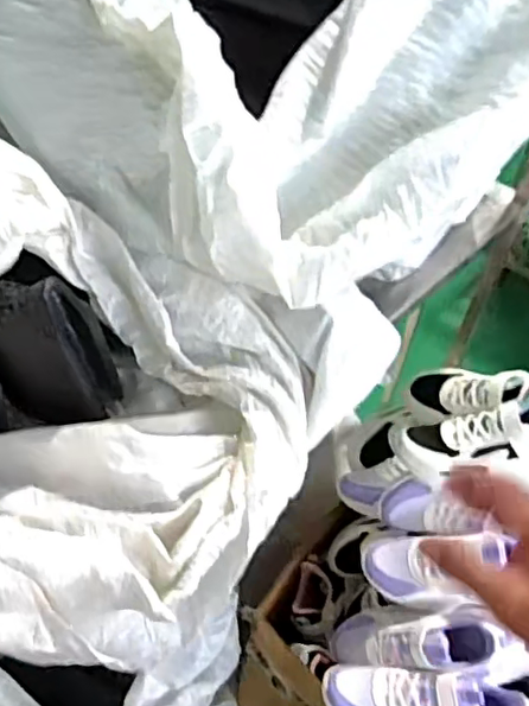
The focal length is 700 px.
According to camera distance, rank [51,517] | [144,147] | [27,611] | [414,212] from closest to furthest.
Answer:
[27,611] → [51,517] → [414,212] → [144,147]

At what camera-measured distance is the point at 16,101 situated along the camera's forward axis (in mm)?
878

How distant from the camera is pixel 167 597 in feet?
2.163

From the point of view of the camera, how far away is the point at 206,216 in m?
0.727

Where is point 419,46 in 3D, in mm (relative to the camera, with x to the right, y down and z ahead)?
(148, -290, 779)

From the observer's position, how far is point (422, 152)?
0.739 meters

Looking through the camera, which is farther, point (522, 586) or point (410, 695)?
point (410, 695)

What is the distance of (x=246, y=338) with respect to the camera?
2.579 feet

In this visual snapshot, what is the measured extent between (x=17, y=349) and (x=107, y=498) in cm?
17.4

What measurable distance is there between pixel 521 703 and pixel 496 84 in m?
0.708

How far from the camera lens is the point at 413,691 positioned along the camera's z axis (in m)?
0.852

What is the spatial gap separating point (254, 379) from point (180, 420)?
0.296ft

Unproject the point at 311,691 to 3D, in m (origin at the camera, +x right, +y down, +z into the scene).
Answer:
(0.071, 0.497, 0.973)

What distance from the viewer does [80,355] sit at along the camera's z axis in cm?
70.3

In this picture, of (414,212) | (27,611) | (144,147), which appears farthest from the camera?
(144,147)

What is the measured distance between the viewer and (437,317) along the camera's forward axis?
2.044 metres

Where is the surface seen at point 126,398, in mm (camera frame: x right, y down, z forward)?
(-163, 55, 822)

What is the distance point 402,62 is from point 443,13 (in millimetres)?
56

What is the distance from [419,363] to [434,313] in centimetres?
14.0

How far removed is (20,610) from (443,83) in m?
0.657

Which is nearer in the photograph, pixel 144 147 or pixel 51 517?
pixel 51 517

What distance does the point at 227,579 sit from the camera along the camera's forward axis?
749mm

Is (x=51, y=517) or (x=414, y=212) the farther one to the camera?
(x=414, y=212)
